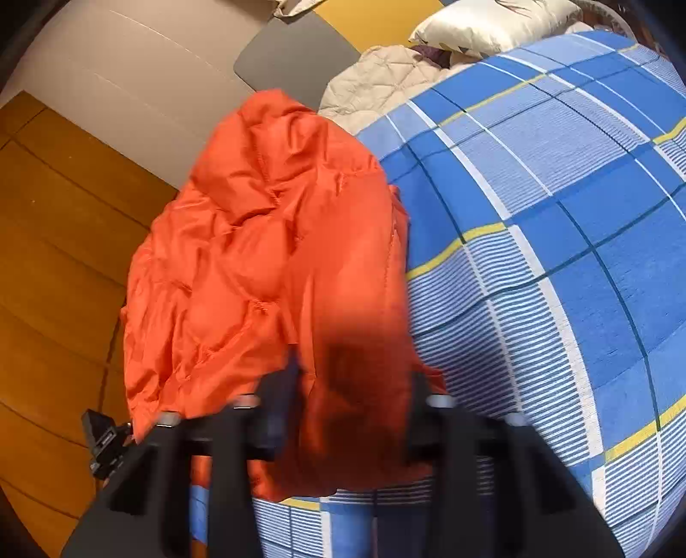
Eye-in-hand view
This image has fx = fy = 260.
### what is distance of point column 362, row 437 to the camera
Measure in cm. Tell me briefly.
Point column 362, row 437 sits about 8.8 centimetres away.

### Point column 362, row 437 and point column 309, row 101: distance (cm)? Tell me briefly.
The distance is about 100.3 centimetres.

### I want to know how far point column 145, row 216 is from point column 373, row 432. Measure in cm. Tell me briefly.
Best guess: 162.5 centimetres.

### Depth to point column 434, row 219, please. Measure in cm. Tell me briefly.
Somewhere near 19.2 centimetres.

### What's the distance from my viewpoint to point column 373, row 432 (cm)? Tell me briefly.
Close to 8.7 centimetres.

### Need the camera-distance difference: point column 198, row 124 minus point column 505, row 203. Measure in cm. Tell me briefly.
by 92.7 centimetres

